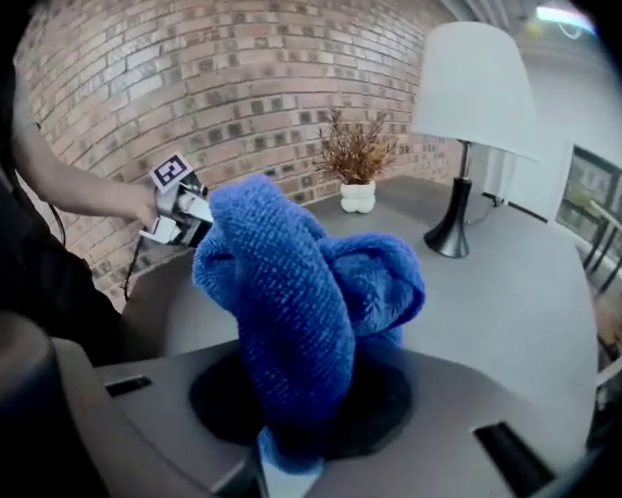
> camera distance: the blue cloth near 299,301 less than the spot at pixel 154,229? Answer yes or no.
Yes.
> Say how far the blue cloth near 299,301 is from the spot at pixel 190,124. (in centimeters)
About 63 centimeters.
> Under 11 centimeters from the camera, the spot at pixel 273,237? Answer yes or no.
Yes.
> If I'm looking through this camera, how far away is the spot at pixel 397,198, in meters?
About 0.51 meters.
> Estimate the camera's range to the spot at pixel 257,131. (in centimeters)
About 47 centimeters.
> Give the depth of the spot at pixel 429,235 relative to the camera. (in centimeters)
About 31 centimeters.
